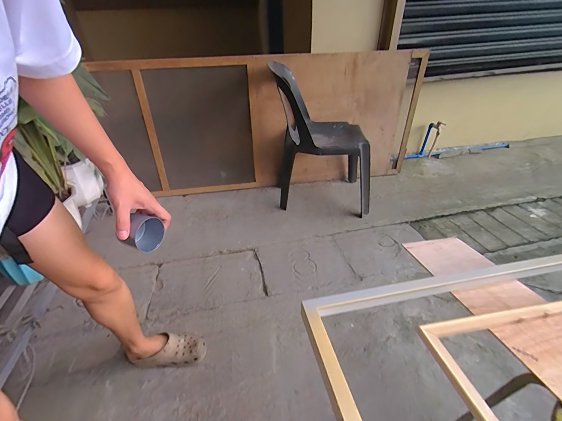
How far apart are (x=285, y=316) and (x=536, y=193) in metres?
1.801

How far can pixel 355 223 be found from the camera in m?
1.584

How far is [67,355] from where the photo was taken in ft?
3.231

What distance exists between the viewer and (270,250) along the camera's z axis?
1.409 meters

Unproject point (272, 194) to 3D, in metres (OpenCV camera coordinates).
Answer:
(-0.056, -0.104, 1.828)

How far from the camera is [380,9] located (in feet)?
5.581

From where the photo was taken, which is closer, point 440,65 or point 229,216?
point 229,216

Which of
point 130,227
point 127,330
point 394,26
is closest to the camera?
point 130,227

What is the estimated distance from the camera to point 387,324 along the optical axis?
1069mm

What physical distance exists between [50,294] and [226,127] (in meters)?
1.251

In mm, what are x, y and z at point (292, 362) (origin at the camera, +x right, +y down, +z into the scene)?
(38, 509, 954)

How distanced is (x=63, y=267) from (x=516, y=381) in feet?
2.994

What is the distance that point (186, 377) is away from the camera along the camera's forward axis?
0.910 m

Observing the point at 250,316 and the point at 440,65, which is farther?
the point at 440,65

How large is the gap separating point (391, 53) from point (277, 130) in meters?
0.772

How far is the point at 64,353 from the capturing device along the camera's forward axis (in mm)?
993

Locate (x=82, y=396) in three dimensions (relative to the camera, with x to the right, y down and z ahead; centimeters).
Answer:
(-60.8, 56.9, 87.3)

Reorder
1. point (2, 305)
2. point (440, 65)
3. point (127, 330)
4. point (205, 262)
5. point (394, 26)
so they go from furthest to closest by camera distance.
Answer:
point (440, 65) > point (394, 26) > point (205, 262) > point (2, 305) > point (127, 330)

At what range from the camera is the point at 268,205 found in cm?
173.9

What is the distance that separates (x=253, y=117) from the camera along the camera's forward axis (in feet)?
5.573

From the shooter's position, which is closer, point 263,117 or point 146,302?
point 146,302

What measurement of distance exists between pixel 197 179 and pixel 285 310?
3.988 ft

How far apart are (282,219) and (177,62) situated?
99.4 centimetres
